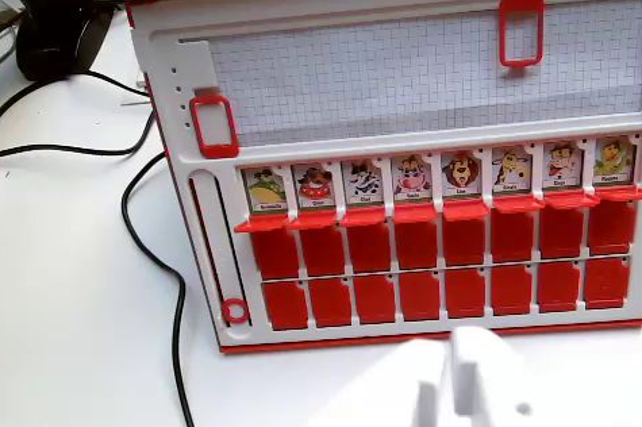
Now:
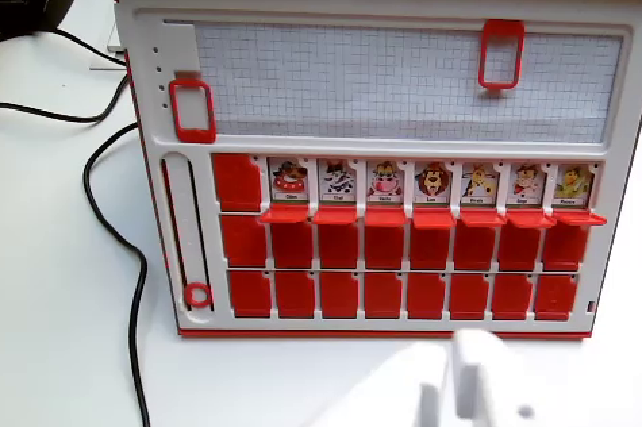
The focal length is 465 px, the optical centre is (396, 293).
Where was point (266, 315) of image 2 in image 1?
[304, 326]
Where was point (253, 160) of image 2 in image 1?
[277, 169]
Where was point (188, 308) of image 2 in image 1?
[227, 325]
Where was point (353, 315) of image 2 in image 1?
[391, 319]
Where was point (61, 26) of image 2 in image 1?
[92, 67]
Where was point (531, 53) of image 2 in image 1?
[554, 25]
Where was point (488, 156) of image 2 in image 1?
[517, 138]
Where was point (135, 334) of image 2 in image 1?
[179, 355]
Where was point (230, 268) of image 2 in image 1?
[264, 281]
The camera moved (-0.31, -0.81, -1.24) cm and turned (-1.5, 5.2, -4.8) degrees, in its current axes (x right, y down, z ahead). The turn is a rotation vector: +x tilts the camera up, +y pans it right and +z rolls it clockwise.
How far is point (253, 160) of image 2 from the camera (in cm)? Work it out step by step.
Same point in image 1: (277, 169)
Lens distortion: small
Without the rotation = (277, 169) rotated by (1.5, -5.2, 4.8) degrees = (242, 141)
Disparity in y = 141 − 160 = -19 px
Pixels from centre = 141 − 293 = -152 px
Depth = (focal length × move down − pixels from centre × move ahead) / disparity = (465 × (-0.81) − (-152) × (-1.24)) / (-19) = (-376.65 − 188.48) / (-19) = -565.13 / (-19) = 29.7 cm
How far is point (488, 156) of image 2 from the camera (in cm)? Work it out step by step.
Same point in image 1: (517, 138)
Lens distortion: small
Without the rotation = (517, 138) rotated by (1.5, -5.2, 4.8) degrees = (487, 137)
Disparity in y = 137 − 156 = -19 px
Pixels from centre = 137 − 293 = -156 px
Depth = (focal length × move down − pixels from centre × move ahead) / disparity = (465 × (-0.81) − (-156) × (-1.24)) / (-19) = (-376.65 − 193.44) / (-19) = -570.09 / (-19) = 30.0 cm
